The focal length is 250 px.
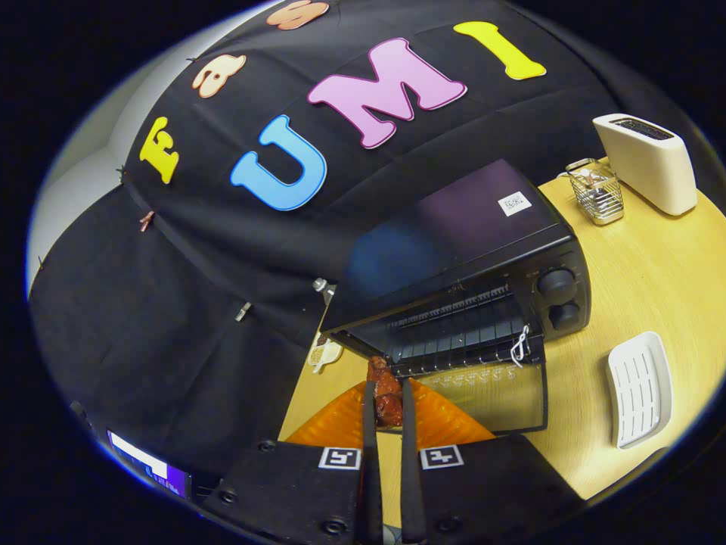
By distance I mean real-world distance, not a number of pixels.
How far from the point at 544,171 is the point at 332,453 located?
0.797 m

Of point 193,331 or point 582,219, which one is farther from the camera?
point 193,331

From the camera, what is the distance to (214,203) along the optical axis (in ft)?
2.642

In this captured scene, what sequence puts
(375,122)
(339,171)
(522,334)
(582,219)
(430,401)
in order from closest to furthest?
(430,401) < (522,334) < (582,219) < (375,122) < (339,171)

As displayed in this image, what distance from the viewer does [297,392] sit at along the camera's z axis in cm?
63.8

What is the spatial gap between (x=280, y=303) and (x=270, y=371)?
1.161 ft

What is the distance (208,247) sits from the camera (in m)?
0.962

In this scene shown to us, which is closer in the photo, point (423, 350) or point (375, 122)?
point (423, 350)

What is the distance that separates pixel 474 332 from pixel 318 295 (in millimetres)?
756

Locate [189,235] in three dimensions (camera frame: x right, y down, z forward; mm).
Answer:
(-803, -205, 924)

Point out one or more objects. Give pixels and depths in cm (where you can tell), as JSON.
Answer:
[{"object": "small white sticker", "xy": [514, 203], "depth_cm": 21.0}, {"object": "wire basket", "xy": [597, 193]}, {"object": "tabletop", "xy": [650, 265]}, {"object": "wire rack", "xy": [457, 329]}, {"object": "white toaster", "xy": [646, 163]}, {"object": "white slotted tray", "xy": [639, 390]}]

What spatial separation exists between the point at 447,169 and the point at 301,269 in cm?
64.7

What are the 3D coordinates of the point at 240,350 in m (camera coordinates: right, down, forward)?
(-0.546, 0.380, 0.948)

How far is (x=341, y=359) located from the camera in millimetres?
579

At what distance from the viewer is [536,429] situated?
0.175 m

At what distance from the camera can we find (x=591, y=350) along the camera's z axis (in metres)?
0.189

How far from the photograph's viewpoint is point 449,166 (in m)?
0.589

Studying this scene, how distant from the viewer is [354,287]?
1.140 feet
